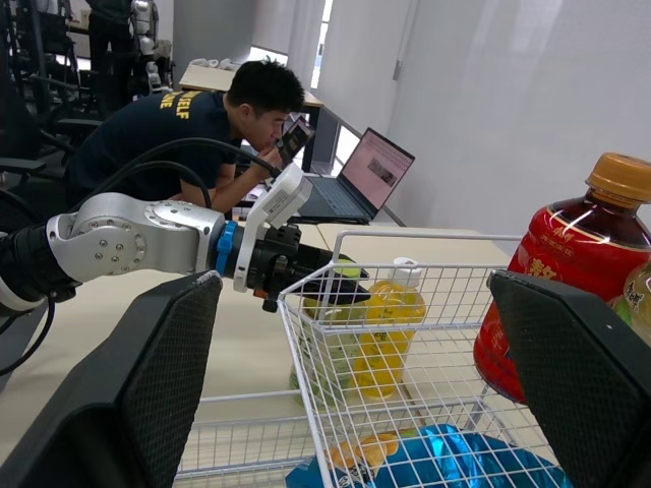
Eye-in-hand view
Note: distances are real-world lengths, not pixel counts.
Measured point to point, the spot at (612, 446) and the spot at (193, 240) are 12.2 inches apart.
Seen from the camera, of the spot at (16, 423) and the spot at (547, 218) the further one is the spot at (16, 423).
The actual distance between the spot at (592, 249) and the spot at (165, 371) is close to 8.4 inches.
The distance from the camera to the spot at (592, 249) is 8.0 inches.
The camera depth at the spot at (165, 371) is 2.7 inches.
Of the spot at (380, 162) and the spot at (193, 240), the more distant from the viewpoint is the spot at (380, 162).
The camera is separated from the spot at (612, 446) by 2.4 inches.
